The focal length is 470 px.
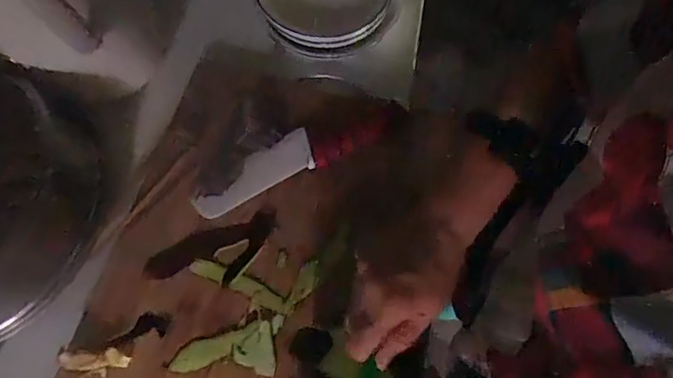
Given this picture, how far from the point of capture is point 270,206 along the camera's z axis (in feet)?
1.842

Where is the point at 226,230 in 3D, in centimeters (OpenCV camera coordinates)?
(-12.2, 4.5, 55.9)

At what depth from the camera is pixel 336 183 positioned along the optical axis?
0.561 meters

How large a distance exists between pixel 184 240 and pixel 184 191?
5.5 cm

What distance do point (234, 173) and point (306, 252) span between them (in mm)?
127

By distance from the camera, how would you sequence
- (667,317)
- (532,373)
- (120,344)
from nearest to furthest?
(667,317) < (532,373) < (120,344)

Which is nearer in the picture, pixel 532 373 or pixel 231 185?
pixel 532 373

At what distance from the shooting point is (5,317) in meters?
0.550

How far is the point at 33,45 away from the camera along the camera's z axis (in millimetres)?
522

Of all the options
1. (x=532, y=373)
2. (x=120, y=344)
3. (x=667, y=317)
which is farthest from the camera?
(x=120, y=344)

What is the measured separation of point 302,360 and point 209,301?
5.86 inches

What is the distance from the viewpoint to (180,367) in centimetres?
52.1

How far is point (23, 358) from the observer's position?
55.1cm

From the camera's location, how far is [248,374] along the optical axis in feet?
1.682

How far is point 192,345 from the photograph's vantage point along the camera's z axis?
529 mm

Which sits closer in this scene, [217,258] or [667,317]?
[667,317]

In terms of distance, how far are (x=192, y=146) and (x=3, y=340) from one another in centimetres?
27.1

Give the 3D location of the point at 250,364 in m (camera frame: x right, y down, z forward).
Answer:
(-0.086, 0.179, 0.515)

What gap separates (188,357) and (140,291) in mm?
88

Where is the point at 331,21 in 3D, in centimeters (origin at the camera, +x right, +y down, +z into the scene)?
(-0.6, -23.4, 64.8)

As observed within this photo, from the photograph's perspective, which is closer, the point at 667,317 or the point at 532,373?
the point at 667,317

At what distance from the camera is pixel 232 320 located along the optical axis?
530 millimetres

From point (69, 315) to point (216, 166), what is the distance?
22.3 centimetres
